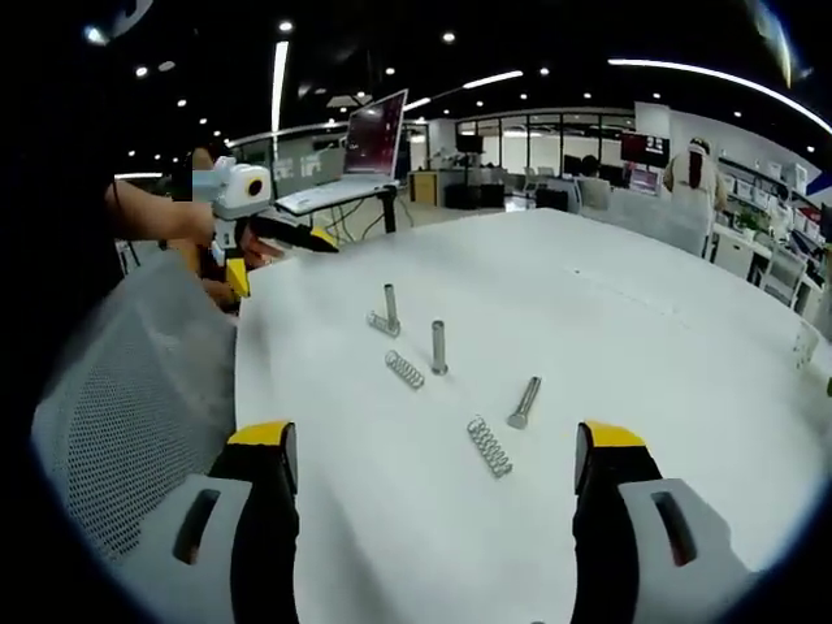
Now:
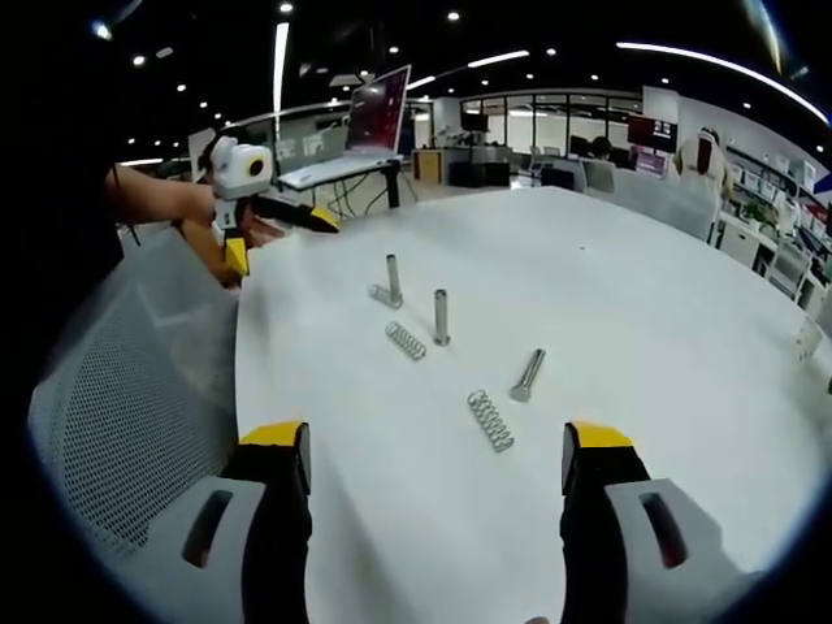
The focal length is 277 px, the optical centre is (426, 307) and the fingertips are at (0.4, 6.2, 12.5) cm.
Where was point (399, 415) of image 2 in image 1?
[399, 443]
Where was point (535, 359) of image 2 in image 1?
[532, 387]
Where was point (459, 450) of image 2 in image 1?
[458, 477]
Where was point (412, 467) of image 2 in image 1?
[412, 494]
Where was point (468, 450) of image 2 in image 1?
[467, 477]
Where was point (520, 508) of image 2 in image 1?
[519, 531]
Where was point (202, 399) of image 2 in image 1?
[203, 424]
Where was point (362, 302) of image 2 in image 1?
[360, 330]
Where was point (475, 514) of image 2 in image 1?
[474, 537]
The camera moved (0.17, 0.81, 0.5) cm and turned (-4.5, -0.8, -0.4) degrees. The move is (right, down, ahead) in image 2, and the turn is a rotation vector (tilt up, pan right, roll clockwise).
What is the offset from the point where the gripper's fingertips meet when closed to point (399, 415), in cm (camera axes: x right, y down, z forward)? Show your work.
In image 1: (399, 443)
Lens distortion: small
With the camera's turn undone = (399, 443) rotated by (4.5, 0.8, 0.4) degrees = (403, 417)
Disparity in x = 403 - 399 = 4 px, too small to triangulate
Depth ≈ 21.1 cm
Right of the camera ≈ -2.1 cm
Down from the camera ≈ 8.7 cm
From the fingertips = (right, down, depth) - fingertips = (-2.1, 8.7, 21.1) - (0.4, 6.2, 12.5) = (-2.5, 2.5, 8.6) cm
Between the fingers? no
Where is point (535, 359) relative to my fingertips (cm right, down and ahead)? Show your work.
In image 1: (532, 387)
Lens distortion: small
With the camera's turn undone = (532, 387) rotated by (4.5, 0.8, 0.4) degrees = (534, 365)
Disparity in y = 365 - 359 = 6 px, too small to triangulate
Depth ≈ 24.0 cm
Right of the camera ≈ 10.2 cm
Down from the camera ≈ 4.9 cm
From the fingertips = (right, down, depth) - fingertips = (10.2, 4.9, 24.0) - (0.4, 6.2, 12.5) = (9.8, -1.3, 11.5) cm
Between the fingers? no
